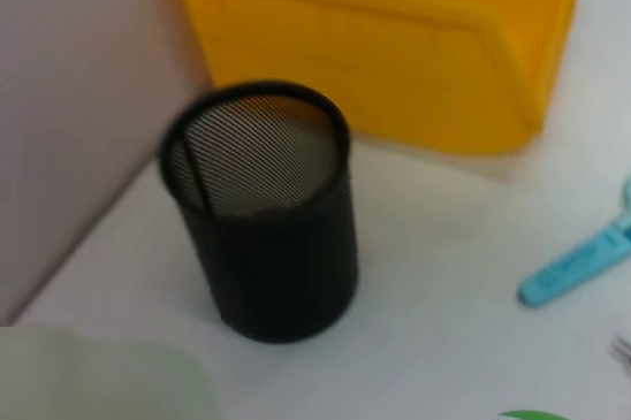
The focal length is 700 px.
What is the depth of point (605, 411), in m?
0.33
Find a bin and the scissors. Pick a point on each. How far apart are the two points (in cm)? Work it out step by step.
Bin: pixel (380, 13), depth ≈ 35.8 cm
Scissors: pixel (610, 247), depth ≈ 37.6 cm
Offset across the image ≈ 17.3 cm
Depth offset = 37.6 - 35.8 = 1.8 cm
Distance = √(offset across the image² + depth offset²) = √(17.3² + 1.8²) = 17.4 cm
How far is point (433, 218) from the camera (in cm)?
40.3
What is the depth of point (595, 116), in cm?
45.1
